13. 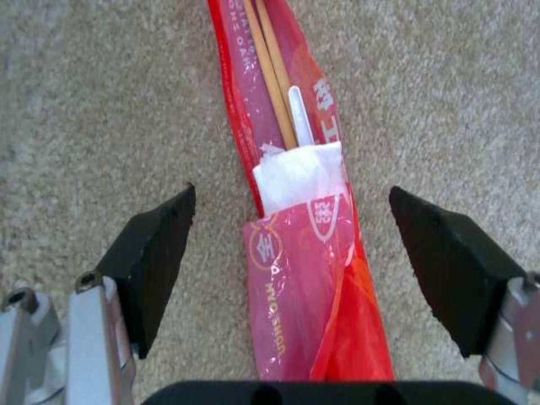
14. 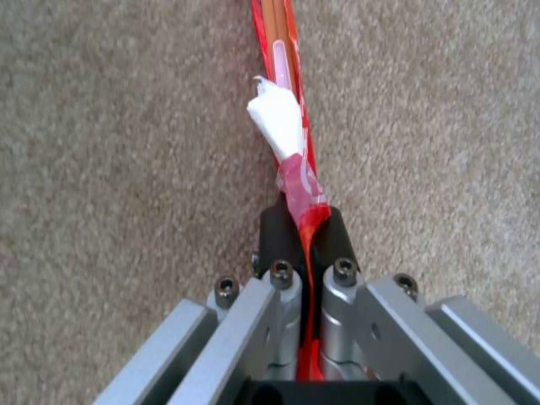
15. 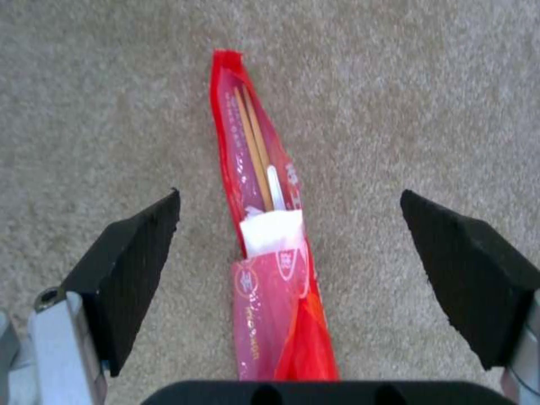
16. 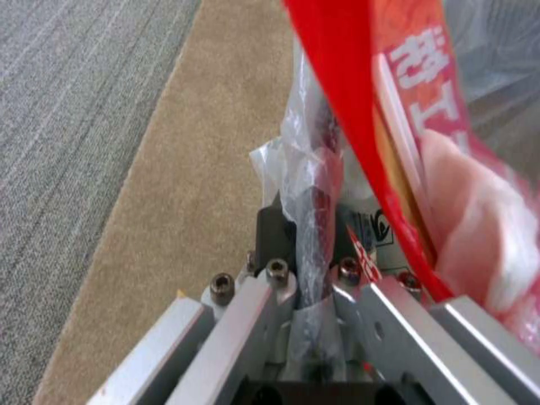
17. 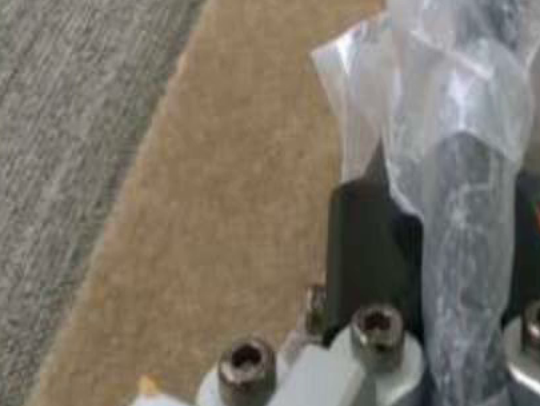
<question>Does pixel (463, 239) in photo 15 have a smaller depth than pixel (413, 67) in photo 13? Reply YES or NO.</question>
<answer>YES</answer>
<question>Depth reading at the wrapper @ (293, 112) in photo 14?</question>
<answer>about 127 mm</answer>
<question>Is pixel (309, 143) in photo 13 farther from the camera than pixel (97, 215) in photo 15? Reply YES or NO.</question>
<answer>NO</answer>
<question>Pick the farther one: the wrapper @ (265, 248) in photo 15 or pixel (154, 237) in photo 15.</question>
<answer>the wrapper @ (265, 248) in photo 15</answer>
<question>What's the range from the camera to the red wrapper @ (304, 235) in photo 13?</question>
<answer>about 134 mm</answer>
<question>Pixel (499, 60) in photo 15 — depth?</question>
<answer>about 286 mm</answer>
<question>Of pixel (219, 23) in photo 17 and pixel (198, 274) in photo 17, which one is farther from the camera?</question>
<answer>pixel (219, 23) in photo 17</answer>
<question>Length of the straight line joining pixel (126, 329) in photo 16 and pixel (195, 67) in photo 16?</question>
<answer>about 451 mm</answer>
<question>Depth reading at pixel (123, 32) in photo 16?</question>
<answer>about 645 mm</answer>
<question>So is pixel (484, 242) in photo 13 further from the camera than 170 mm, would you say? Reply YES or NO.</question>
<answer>NO</answer>
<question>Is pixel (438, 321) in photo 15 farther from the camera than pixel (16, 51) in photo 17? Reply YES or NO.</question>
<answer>NO</answer>
